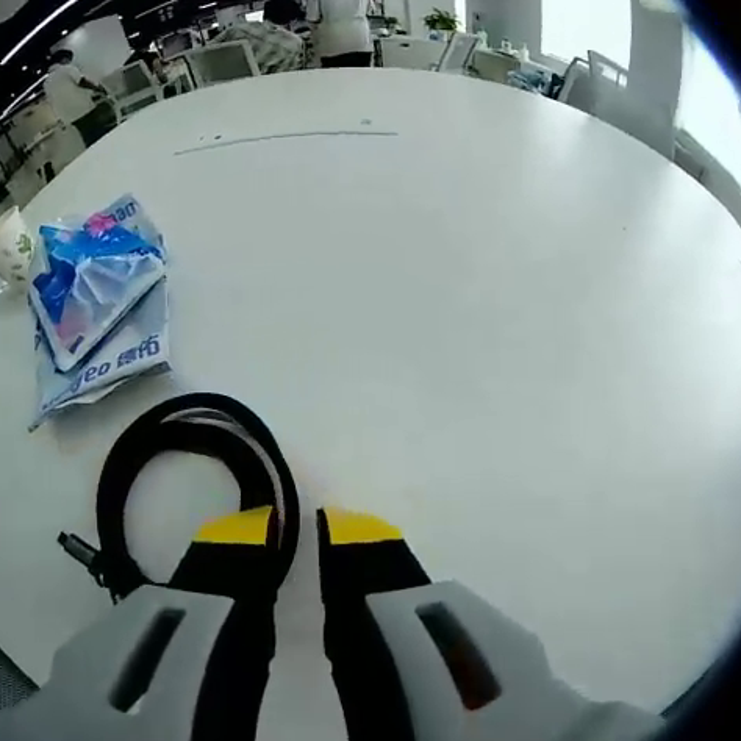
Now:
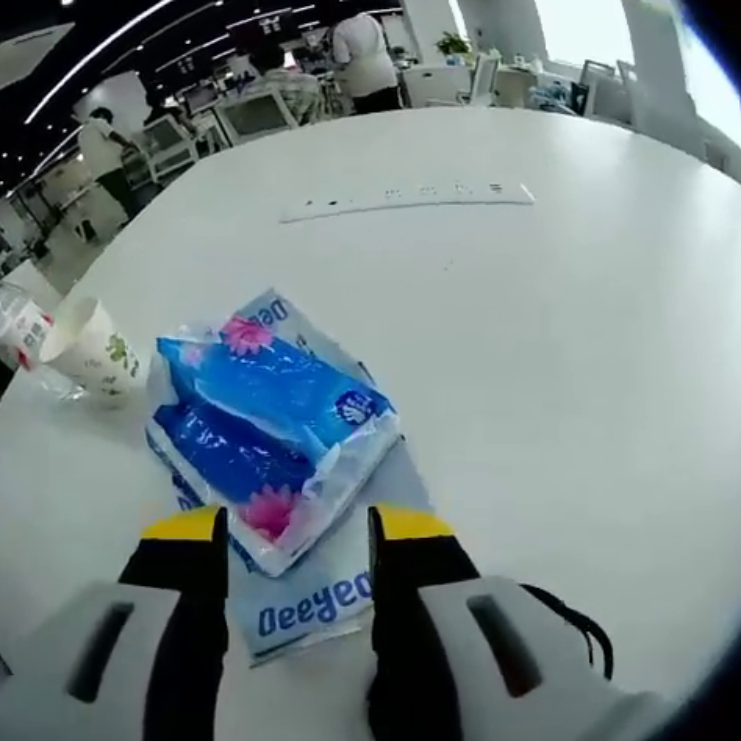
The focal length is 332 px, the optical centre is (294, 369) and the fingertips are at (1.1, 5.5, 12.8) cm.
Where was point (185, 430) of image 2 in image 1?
[48, 289]
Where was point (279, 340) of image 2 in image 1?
[117, 225]
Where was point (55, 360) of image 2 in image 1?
out of view
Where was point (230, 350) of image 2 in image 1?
[88, 236]
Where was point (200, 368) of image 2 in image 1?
[66, 247]
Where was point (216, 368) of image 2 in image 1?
[75, 246]
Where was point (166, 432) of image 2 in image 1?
[38, 291]
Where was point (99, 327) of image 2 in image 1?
[13, 226]
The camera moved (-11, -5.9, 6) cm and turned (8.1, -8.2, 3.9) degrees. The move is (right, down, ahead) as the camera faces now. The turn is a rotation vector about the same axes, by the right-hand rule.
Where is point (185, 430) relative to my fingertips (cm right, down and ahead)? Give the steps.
Match in image 1: (48, 289)
Lens distortion: too large to triangulate
Estimated depth ≈ 18.9 cm
Right of the camera ≈ -6.6 cm
Down from the camera ≈ 3.7 cm
From the fingertips = (right, down, depth) − fingertips = (-6.6, 3.7, 18.9) − (1.1, 5.5, 12.8) = (-7.7, -1.8, 6.1) cm
Would the fingertips close on that exact spot? no
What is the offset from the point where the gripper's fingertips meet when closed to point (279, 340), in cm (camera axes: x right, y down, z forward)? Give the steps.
Match in image 1: (117, 225)
Lens distortion: too large to triangulate
Estimated depth ≈ 20.4 cm
Right of the camera = (x − centre x) × depth / focal length = (279 − 294) × 20.4 / 332 = -0.9 cm
Down from the camera = (y − centre y) × depth / focal length = (340 − 369) × 20.4 / 332 = -1.8 cm
From the fingertips = (right, down, depth) − fingertips = (-0.9, -1.8, 20.4) − (1.1, 5.5, 12.8) = (-2.0, -7.3, 7.6) cm
Would the fingertips close on that exact spot? no
